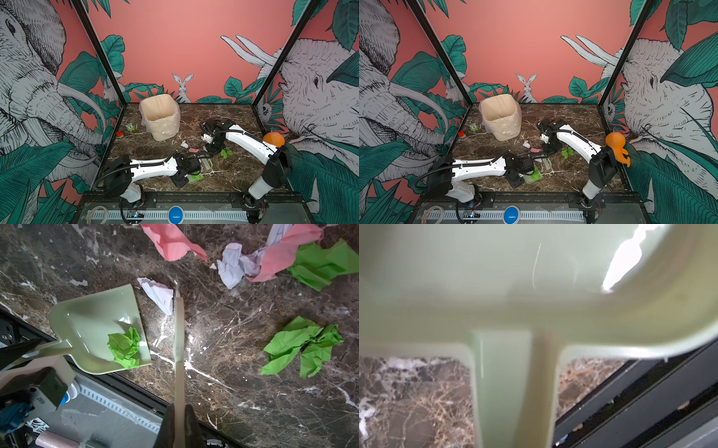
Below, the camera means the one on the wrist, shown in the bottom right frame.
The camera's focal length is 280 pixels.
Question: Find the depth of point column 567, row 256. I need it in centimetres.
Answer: It's roughly 8.8 centimetres from the lens.

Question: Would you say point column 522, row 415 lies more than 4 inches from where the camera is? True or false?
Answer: False

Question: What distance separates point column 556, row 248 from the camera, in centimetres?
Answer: 8.7 centimetres or so.

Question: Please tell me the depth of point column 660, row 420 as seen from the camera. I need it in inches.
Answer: It's about 6.4 inches away.

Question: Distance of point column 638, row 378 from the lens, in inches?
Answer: The camera is 5.8 inches from point column 638, row 378.

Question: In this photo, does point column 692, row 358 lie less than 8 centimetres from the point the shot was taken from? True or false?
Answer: False

